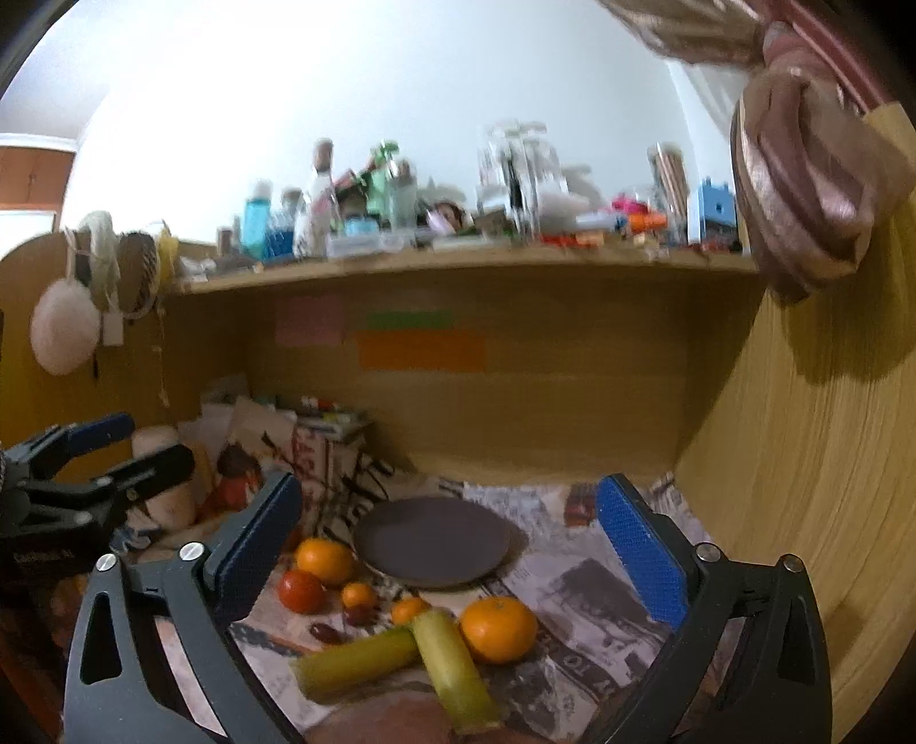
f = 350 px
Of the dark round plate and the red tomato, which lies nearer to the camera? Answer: the red tomato
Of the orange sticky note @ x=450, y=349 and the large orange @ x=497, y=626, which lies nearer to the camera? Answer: the large orange
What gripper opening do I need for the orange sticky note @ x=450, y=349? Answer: 61 mm
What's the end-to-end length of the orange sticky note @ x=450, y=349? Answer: 201 mm
